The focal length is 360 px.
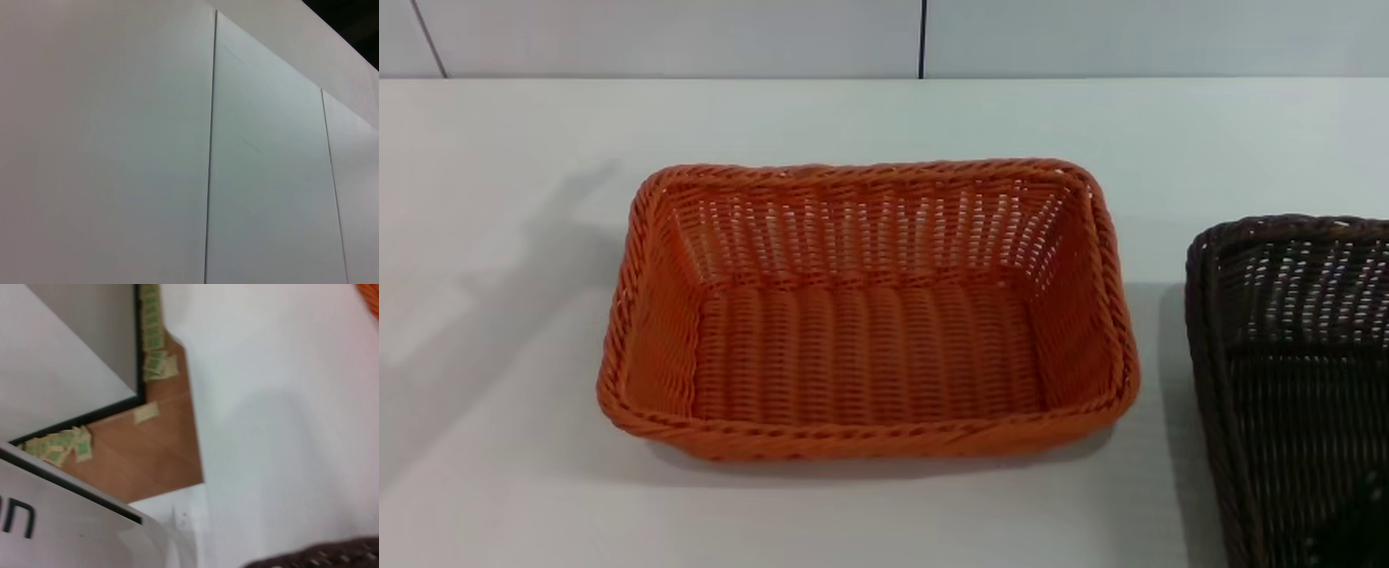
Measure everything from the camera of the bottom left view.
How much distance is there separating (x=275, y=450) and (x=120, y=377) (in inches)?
40.76

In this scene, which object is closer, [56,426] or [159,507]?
[159,507]

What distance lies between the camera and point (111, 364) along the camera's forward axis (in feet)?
4.080

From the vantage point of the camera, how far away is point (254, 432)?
1.107ft

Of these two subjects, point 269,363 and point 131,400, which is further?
point 131,400

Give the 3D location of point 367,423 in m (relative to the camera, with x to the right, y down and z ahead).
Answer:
(0.143, -0.003, 0.299)

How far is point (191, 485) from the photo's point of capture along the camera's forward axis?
1203 millimetres

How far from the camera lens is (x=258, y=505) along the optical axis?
0.305 meters

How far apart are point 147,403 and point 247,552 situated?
1196 mm

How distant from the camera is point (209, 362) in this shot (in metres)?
0.400

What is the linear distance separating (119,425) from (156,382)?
0.232m

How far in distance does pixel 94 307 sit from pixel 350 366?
1.085 m

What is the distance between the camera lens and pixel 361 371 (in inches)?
12.68

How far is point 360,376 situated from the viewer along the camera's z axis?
32.0 cm

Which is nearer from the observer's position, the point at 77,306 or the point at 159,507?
the point at 159,507

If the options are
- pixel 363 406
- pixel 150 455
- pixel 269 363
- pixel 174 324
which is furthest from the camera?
pixel 150 455

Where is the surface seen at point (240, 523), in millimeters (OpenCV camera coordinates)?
(39, 82, 304)

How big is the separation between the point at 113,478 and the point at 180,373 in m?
0.487

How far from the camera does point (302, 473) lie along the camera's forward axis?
302mm

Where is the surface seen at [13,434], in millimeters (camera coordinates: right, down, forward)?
(-729, 31, 1466)

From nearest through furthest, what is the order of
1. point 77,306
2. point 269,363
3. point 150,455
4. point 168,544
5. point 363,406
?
point 363,406
point 269,363
point 168,544
point 77,306
point 150,455

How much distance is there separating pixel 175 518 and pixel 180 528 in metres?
0.029

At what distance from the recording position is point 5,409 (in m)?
1.305
